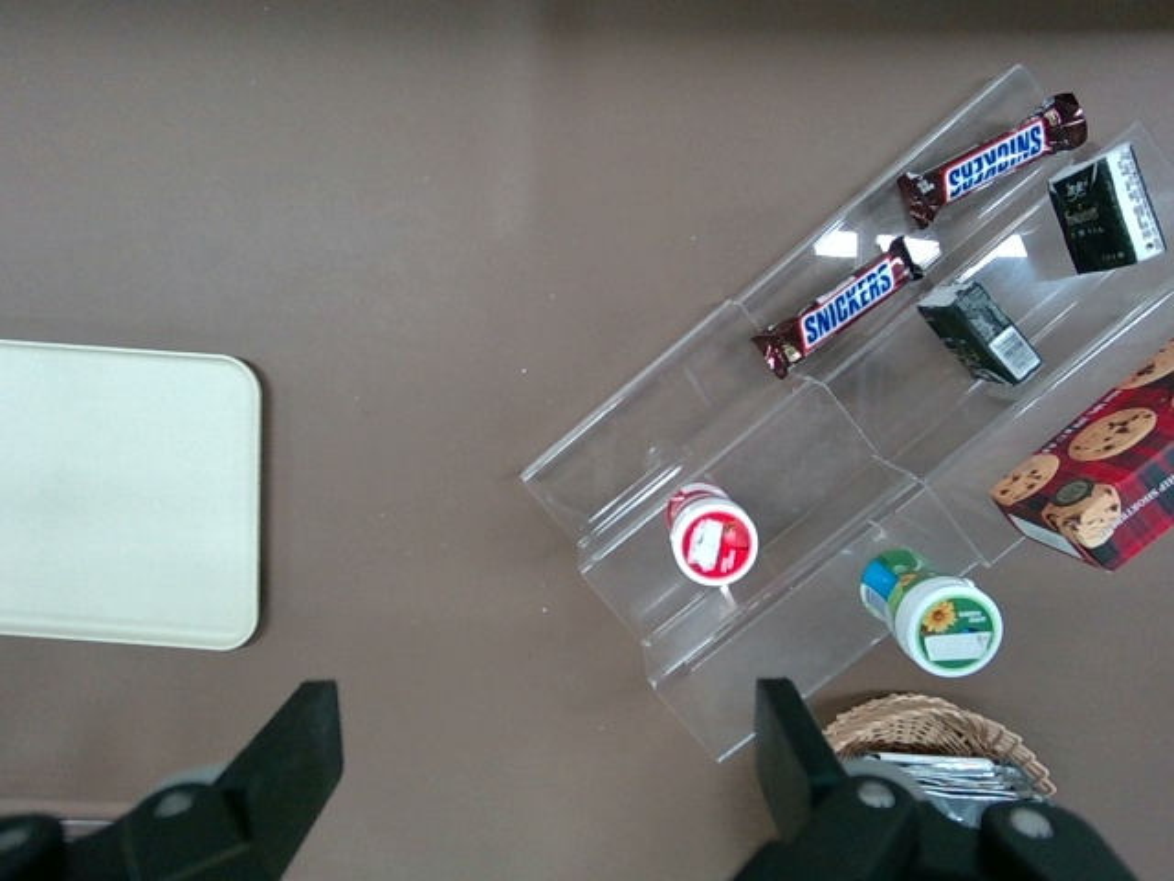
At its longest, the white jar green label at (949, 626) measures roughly 81 mm.
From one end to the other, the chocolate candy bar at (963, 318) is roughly 85 mm.
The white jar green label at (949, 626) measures 46 mm across.
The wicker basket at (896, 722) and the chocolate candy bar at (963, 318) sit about 332 mm from each other.
